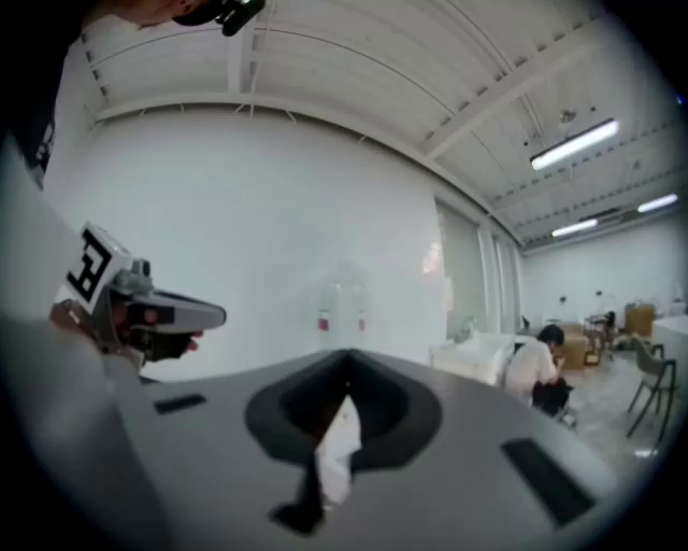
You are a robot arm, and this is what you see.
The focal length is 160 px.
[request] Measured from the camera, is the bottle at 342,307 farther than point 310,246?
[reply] no
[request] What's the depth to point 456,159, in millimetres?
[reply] 1555 millimetres
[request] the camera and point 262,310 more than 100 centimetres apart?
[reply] no
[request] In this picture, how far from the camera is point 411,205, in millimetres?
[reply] 1442 millimetres
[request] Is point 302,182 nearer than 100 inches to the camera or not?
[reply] yes
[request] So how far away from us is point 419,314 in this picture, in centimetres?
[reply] 125.0 centimetres
